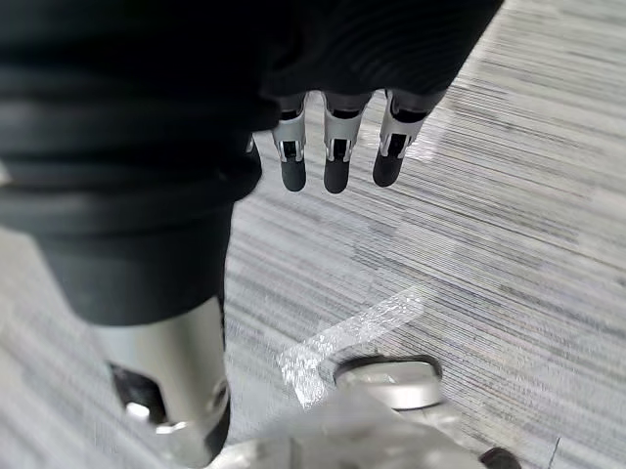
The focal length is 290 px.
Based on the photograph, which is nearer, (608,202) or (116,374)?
(116,374)

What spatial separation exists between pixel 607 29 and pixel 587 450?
0.843 meters

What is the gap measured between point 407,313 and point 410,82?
523mm

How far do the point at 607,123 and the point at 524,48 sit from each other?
9.21 inches

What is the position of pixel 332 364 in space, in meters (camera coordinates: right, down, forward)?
(0.050, 0.219, 0.544)

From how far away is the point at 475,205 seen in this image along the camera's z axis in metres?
0.570

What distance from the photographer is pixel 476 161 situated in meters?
0.593

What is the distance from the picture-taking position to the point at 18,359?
2.307 ft

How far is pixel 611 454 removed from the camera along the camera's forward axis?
0.435 meters

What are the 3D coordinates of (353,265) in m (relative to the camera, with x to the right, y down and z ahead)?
(0.096, 0.038, 0.584)

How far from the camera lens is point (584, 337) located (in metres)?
0.482

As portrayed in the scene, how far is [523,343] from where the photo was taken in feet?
1.627

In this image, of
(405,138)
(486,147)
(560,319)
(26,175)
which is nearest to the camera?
(26,175)

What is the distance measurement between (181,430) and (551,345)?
61.9 centimetres

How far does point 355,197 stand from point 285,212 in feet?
0.507

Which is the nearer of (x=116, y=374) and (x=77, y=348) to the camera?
(x=116, y=374)

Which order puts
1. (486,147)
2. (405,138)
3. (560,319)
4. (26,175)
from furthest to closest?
(486,147) > (560,319) > (405,138) > (26,175)

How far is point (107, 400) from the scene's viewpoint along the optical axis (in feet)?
2.089

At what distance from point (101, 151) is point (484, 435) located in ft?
2.036

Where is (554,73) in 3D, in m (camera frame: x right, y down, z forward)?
(0.519, -0.360, 0.606)

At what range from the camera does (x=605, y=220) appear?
1.700 feet

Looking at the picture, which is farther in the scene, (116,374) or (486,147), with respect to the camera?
(486,147)

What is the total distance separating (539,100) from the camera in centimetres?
59.9
